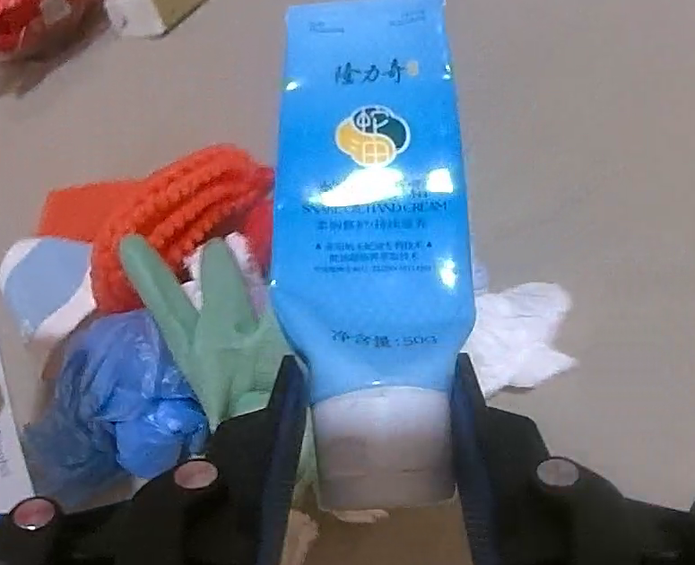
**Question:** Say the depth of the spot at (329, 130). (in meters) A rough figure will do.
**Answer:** 0.13 meters

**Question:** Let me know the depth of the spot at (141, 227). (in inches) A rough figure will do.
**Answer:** 10 inches

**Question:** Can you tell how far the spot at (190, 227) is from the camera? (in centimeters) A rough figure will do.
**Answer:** 26 centimeters

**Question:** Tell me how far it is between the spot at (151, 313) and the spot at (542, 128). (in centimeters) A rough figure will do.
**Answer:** 23 centimeters

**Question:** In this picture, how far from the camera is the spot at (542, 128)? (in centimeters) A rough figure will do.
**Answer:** 30 centimeters

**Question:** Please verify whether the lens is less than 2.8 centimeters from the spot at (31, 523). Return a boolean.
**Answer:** false

